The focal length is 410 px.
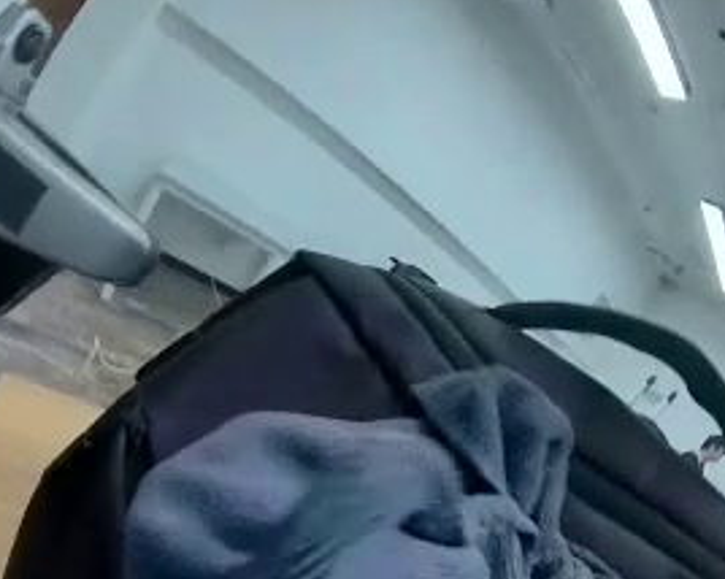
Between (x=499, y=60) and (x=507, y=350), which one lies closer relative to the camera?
(x=507, y=350)

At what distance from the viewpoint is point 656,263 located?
4413 millimetres

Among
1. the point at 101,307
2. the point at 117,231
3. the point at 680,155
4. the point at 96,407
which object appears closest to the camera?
the point at 117,231

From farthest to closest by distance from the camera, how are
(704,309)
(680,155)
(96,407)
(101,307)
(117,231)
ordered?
(704,309) > (680,155) > (101,307) > (96,407) > (117,231)

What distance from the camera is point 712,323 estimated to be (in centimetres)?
372.6

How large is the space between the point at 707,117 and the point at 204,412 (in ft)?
12.155

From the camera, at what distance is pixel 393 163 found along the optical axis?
3.362 metres

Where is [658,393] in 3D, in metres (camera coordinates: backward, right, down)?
(-3.835, 3.406, 1.039)

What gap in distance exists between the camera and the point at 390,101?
315.5 centimetres

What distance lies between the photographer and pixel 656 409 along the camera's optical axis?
3.750 m

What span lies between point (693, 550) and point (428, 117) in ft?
11.467

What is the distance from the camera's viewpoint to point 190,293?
308.7cm

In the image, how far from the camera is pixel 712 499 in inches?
4.06

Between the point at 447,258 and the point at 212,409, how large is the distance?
12.312ft

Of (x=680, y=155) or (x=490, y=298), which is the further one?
(x=490, y=298)

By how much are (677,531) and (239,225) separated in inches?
95.45

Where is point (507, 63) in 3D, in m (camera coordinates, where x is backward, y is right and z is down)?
(-3.170, 1.042, -1.874)

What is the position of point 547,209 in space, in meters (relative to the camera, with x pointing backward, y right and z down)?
(-3.789, 1.721, -0.845)

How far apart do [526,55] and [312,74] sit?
1.659 metres

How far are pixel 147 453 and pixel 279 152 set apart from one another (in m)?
3.242

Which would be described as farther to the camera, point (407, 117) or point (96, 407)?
point (407, 117)

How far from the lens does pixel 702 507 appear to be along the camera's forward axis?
0.101 metres

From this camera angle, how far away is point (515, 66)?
3.181 meters
